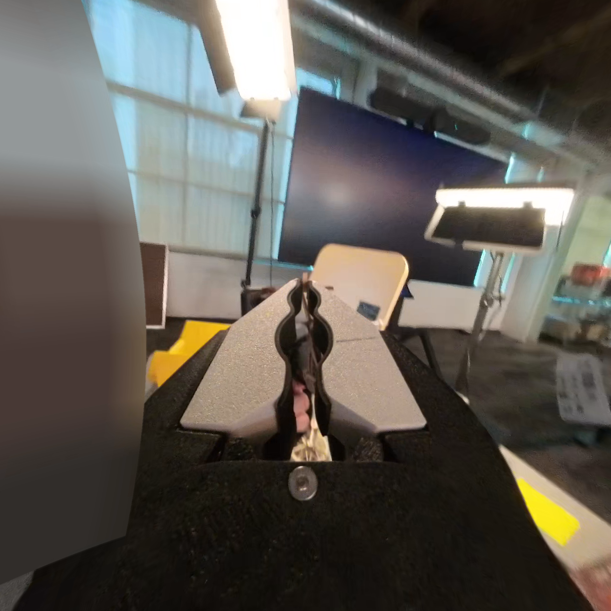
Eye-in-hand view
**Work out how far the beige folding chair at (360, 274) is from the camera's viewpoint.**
70.1 cm

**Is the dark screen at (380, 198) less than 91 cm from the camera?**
no

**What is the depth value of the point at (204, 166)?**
263.2 cm

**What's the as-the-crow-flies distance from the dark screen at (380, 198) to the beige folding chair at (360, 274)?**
122.8 cm

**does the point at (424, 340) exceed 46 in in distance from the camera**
yes

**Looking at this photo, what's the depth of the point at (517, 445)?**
166.3 cm

